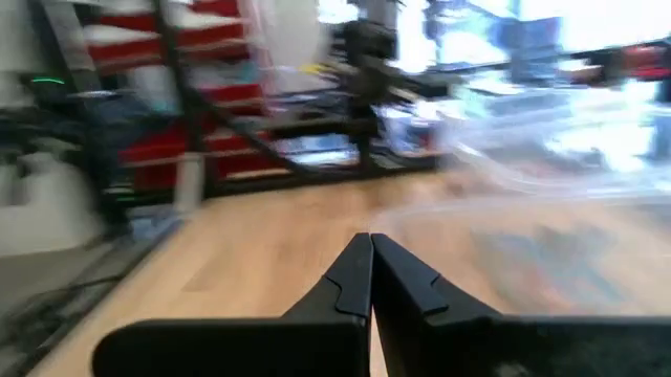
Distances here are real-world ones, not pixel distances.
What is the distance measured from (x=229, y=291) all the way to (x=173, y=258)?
158 mm

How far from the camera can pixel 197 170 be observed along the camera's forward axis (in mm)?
719

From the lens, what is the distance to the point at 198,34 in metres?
2.224

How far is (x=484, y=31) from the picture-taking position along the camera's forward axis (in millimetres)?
2933

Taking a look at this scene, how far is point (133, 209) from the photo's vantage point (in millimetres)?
799

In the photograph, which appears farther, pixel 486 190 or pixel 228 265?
pixel 486 190

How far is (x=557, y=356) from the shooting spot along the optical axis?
0.035 m

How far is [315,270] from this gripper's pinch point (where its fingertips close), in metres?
0.345

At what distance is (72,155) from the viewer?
69.5 centimetres

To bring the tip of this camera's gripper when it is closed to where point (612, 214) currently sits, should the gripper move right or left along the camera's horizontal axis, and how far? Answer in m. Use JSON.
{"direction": "right", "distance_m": 0.364}

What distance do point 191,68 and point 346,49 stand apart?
1.147 feet

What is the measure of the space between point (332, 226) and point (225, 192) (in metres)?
0.334

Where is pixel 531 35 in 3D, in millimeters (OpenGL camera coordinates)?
(1636, 1336, -2933)

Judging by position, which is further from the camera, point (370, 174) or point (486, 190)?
point (370, 174)

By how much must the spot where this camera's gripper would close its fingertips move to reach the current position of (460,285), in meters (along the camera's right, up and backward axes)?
(0.120, -0.088, -0.266)

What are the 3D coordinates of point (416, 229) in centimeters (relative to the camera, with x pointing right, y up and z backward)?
(11.1, -6.1, -50.7)

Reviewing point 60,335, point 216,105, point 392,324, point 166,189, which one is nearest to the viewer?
point 392,324

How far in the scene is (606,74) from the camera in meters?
2.256

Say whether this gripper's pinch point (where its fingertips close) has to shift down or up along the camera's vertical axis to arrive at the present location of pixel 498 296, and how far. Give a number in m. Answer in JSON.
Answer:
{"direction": "down", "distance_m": 0.092}

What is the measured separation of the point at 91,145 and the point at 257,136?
1.149 ft

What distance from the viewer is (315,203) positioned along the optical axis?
65.7cm

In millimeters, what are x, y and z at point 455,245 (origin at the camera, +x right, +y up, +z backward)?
(150, -75, -452)

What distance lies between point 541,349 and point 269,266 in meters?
0.456

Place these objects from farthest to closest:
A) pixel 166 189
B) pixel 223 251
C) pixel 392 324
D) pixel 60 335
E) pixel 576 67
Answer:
pixel 576 67 > pixel 166 189 > pixel 223 251 > pixel 60 335 > pixel 392 324

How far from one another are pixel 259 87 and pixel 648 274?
2.288 meters

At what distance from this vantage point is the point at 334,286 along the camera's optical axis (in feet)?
0.227

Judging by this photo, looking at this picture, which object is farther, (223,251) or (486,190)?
(486,190)
